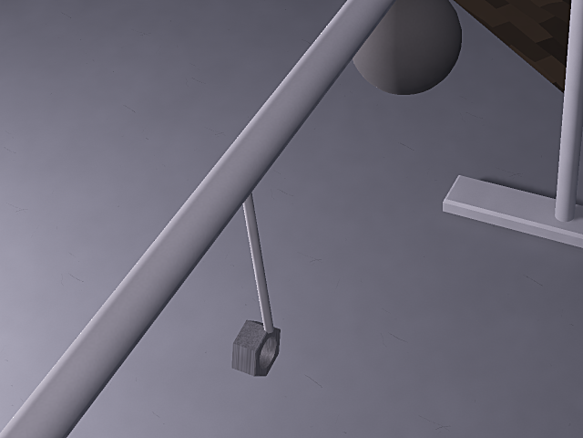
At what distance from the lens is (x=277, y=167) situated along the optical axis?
855 millimetres

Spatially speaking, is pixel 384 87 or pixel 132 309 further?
pixel 384 87

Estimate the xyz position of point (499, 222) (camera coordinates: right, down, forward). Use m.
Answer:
(0.139, 0.002, 0.783)

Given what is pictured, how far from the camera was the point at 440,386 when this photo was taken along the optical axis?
27.37 inches

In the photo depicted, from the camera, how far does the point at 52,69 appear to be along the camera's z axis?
97.3 cm

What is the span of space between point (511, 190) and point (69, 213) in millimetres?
312

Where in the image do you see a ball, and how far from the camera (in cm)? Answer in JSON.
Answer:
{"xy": [411, 46], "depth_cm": 39.4}

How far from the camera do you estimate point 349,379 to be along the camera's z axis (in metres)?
0.71

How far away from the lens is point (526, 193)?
0.79 m

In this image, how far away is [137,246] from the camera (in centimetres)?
80.8

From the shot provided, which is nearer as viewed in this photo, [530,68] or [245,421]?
[245,421]

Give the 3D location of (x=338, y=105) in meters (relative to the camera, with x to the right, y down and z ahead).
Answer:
(0.036, -0.087, 0.901)

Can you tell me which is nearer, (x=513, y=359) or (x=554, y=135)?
(x=513, y=359)

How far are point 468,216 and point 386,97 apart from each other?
0.493 ft

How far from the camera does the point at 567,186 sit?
74.7cm

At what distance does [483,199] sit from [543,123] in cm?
10.6

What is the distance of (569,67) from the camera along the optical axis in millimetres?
687

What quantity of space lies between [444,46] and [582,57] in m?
0.30
